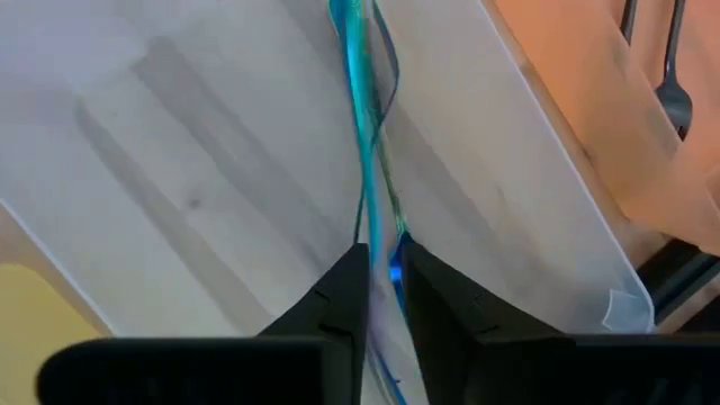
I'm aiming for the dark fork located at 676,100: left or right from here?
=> My answer: right.
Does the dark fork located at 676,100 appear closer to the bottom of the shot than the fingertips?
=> No.
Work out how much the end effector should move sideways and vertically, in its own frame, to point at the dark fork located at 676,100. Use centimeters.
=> Shift 17.6 centimeters right and 3.5 centimeters up.
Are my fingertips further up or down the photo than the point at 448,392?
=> In the photo, the fingertips appear further up.
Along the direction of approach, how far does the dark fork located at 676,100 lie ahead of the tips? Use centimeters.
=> Around 12.5 centimeters forward.
